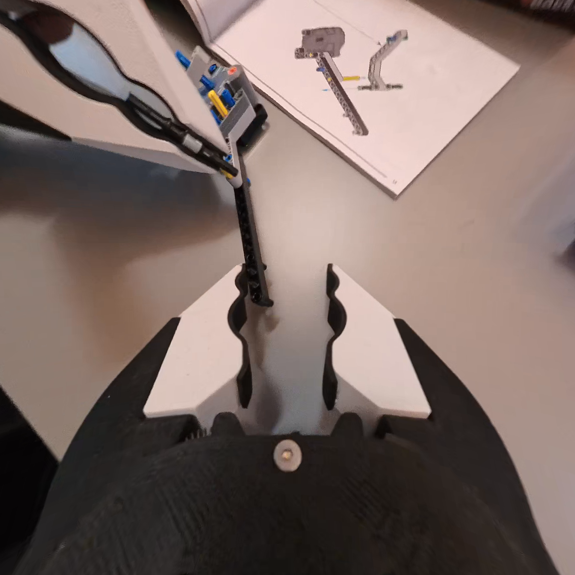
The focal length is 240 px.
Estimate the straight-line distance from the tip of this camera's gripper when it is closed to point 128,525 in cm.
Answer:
12.7

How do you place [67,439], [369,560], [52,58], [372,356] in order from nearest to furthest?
[369,560]
[372,356]
[52,58]
[67,439]

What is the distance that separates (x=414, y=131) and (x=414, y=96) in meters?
0.028

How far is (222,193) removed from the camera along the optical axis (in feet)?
0.594

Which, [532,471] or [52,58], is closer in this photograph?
[52,58]

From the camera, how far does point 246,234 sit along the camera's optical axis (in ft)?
0.507

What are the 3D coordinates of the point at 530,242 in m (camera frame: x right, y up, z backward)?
(0.155, 0.029, -0.154)

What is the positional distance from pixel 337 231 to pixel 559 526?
0.206 meters

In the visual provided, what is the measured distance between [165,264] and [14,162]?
17.0 centimetres

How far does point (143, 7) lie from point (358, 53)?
16.1 cm

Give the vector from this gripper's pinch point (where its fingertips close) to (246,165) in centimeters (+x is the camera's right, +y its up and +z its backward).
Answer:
(-3.1, 7.8, -3.0)

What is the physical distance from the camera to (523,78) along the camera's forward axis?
0.170 metres

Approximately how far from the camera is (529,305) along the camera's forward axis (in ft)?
0.488

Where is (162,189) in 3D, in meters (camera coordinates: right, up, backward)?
(-0.097, 0.076, -0.187)

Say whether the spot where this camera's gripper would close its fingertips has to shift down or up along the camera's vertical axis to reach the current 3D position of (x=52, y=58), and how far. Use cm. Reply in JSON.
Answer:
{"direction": "up", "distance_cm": 8.1}

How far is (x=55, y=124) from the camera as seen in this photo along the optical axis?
10.5 cm

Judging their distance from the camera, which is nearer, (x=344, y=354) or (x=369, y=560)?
(x=369, y=560)

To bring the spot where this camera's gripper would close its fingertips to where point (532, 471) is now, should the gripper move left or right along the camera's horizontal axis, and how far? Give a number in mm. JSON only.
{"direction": "right", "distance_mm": 138}

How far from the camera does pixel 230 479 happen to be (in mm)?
46

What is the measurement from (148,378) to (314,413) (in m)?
0.113

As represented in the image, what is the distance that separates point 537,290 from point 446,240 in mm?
60

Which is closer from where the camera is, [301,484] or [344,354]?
[301,484]

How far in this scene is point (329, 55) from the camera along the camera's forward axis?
18.8 centimetres

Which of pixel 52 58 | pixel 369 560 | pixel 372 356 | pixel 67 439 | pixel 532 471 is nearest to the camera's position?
pixel 369 560

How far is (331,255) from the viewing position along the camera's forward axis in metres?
0.166

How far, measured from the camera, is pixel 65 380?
17.0 centimetres

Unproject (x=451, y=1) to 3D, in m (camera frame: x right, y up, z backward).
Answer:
(0.126, 0.219, -0.184)
